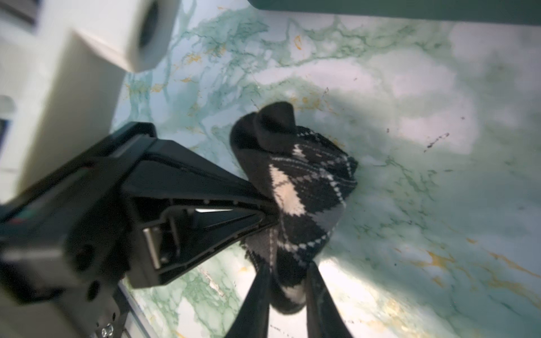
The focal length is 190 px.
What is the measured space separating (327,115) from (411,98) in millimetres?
51

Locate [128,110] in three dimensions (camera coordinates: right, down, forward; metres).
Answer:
(-0.223, -0.072, 0.268)

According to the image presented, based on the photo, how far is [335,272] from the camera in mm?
130

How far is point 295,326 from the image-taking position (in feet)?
0.464

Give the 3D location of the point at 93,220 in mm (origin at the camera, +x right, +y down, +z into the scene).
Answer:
(-65, 18, 64)

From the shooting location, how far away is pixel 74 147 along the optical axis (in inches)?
3.09

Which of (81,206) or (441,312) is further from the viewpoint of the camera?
(441,312)

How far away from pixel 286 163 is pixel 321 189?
20 mm

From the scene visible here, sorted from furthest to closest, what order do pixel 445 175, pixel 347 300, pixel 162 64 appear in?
pixel 162 64 → pixel 347 300 → pixel 445 175

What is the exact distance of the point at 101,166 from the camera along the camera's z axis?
0.080 meters

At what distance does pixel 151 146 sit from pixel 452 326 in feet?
0.610

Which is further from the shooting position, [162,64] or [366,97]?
[162,64]

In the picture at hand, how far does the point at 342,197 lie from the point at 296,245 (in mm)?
30

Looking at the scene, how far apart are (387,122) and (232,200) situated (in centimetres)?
10.5

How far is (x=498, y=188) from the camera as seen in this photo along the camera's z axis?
96 millimetres

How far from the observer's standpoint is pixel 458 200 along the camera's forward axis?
10.3cm

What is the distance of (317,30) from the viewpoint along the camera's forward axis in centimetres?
14.4

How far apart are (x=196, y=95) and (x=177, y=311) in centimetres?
21.9

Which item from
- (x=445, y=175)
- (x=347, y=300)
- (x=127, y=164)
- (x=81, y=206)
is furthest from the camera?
(x=347, y=300)

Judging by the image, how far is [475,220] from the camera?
9.9 cm

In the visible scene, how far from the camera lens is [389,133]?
0.391ft

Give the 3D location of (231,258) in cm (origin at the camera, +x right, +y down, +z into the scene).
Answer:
(-4.9, 8.1, 17.2)

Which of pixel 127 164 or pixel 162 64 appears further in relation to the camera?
pixel 162 64
